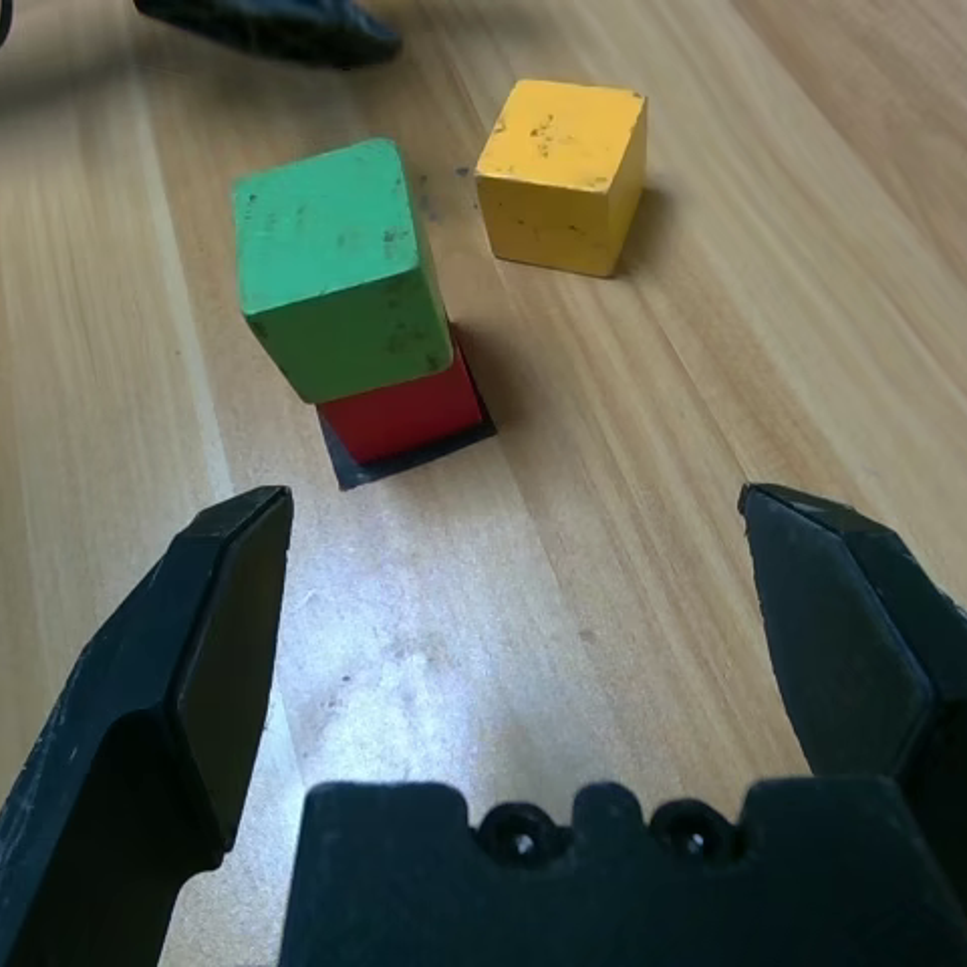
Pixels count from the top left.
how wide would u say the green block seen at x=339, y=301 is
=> Roughly 4.1 centimetres.
